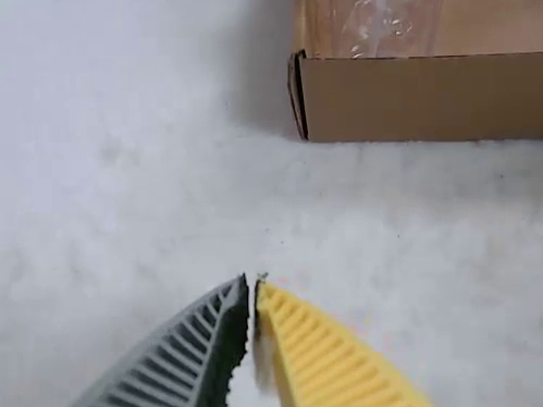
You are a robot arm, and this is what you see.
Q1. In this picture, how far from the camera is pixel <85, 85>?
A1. About 0.249m

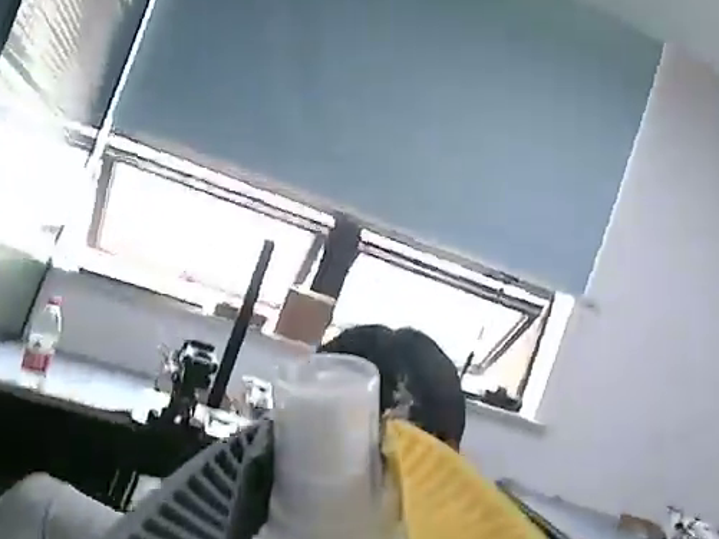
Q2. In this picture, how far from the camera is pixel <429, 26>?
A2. About 2.165m

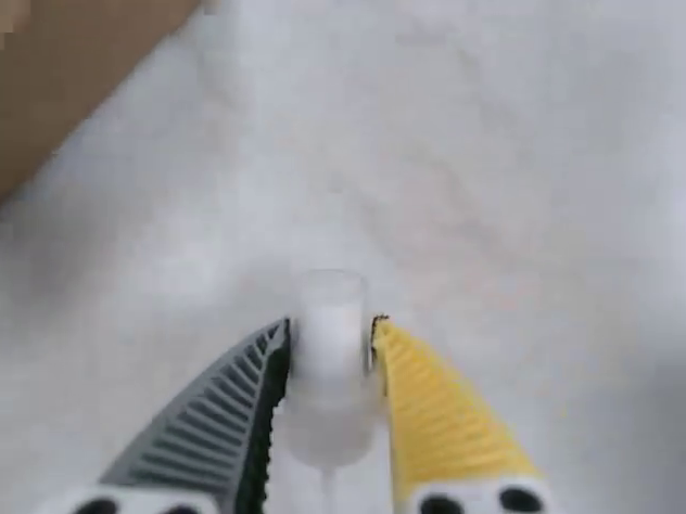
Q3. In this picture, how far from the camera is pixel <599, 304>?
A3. About 0.139m

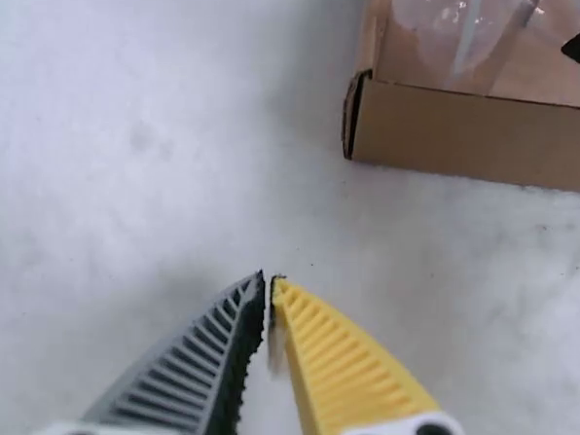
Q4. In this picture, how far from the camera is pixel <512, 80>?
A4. About 0.213m

